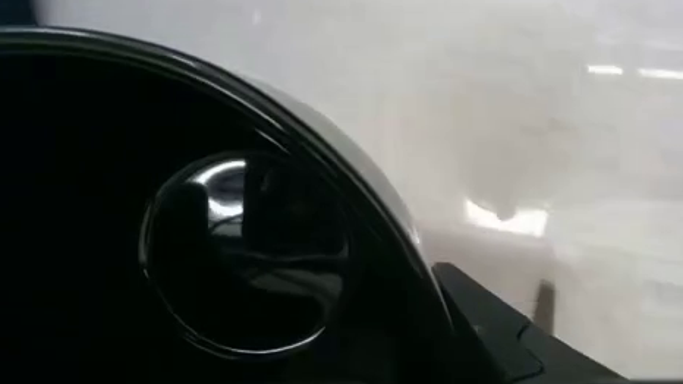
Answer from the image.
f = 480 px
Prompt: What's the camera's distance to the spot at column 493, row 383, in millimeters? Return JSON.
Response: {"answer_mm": 61}

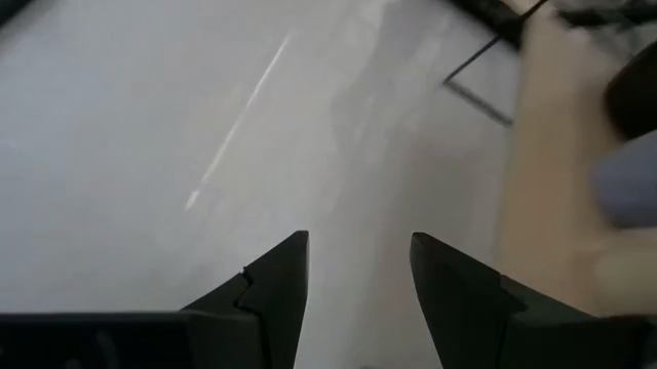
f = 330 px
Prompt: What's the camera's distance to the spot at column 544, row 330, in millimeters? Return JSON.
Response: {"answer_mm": 50}

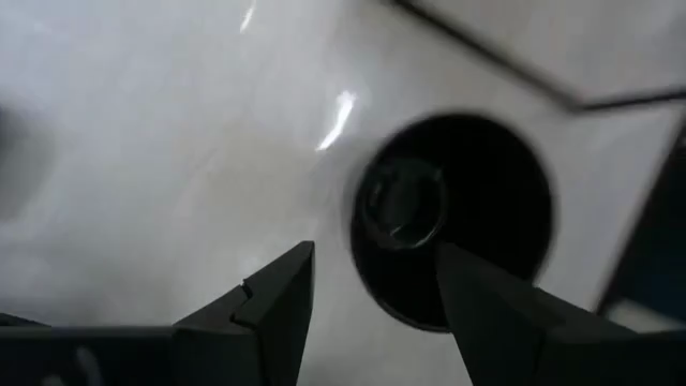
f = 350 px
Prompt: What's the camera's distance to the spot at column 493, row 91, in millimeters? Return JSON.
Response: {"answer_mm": 269}

